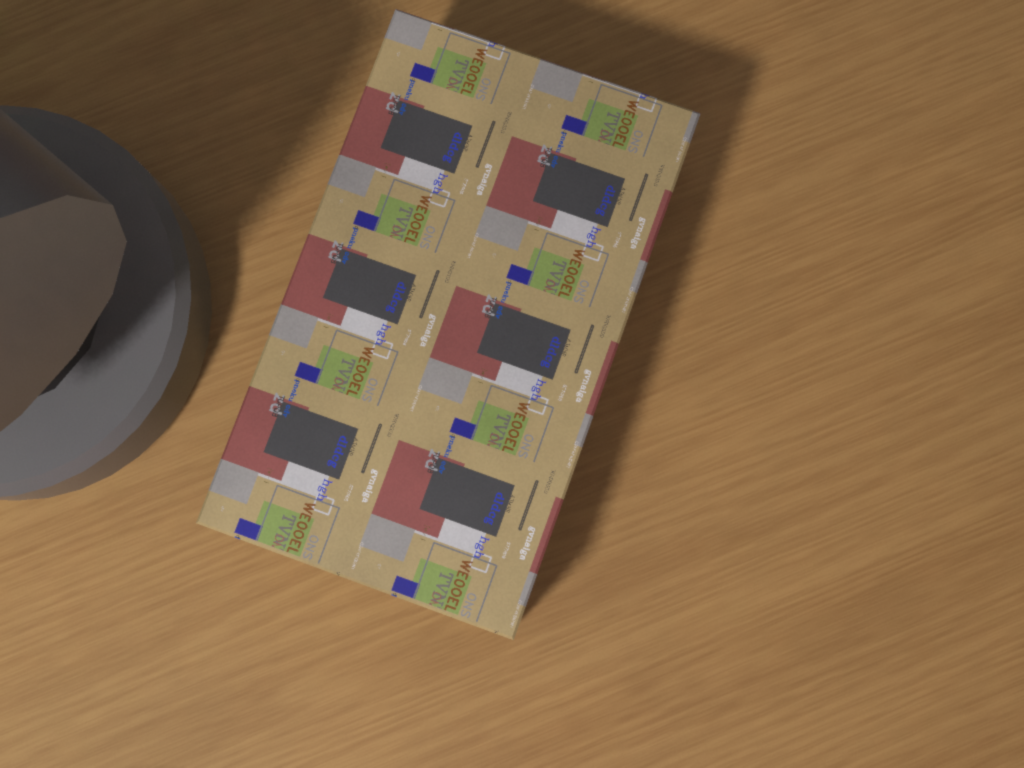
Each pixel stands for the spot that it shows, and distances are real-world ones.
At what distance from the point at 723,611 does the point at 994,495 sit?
4.02 inches

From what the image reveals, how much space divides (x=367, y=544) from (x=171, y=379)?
0.298 feet

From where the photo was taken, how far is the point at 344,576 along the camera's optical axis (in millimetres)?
369

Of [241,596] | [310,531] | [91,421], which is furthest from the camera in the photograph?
[241,596]

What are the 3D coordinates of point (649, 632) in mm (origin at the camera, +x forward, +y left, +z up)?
(422, -47, -85)

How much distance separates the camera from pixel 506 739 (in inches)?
16.46

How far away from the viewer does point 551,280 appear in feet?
1.243

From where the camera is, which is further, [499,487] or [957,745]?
[957,745]

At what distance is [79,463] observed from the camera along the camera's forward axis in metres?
0.397

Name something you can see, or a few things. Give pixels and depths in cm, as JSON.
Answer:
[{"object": "box", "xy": [451, 323], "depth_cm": 37.8}]

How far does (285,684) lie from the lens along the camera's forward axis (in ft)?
1.381

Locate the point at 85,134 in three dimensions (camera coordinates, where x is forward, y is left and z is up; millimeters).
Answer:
(409, 141, 83)

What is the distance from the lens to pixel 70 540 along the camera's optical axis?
42.8 cm

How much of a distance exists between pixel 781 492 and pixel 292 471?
169 millimetres

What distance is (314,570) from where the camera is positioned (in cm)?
42.6

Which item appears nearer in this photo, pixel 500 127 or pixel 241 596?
pixel 500 127

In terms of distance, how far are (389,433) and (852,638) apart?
0.175m

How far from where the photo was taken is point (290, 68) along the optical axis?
44.7 centimetres
